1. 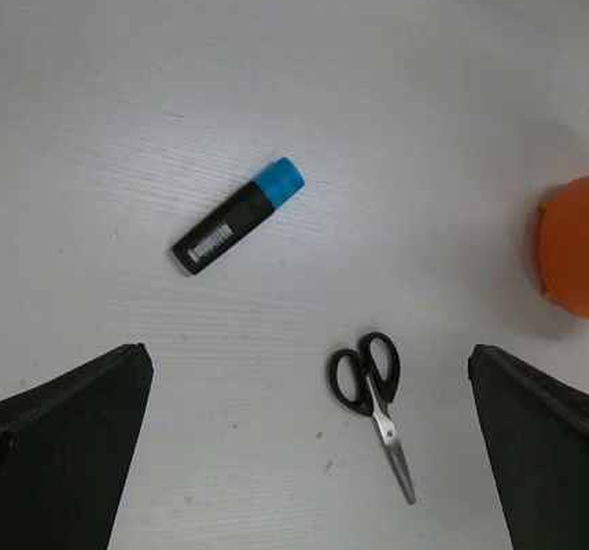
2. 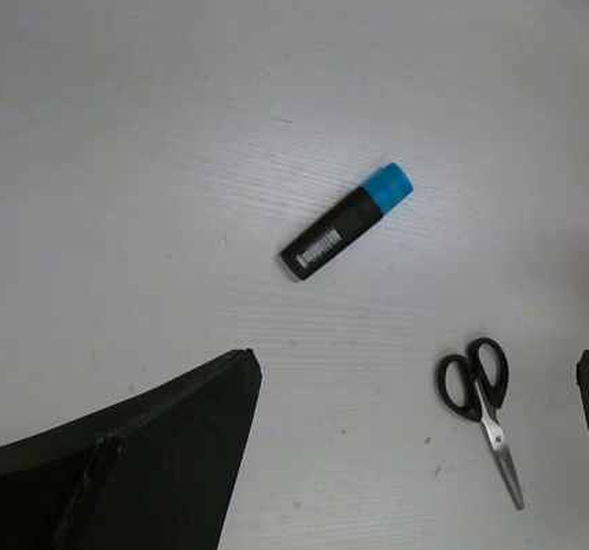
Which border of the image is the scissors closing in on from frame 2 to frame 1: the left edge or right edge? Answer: left edge
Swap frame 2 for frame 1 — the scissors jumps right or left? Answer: left
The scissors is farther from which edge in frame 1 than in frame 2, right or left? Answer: right
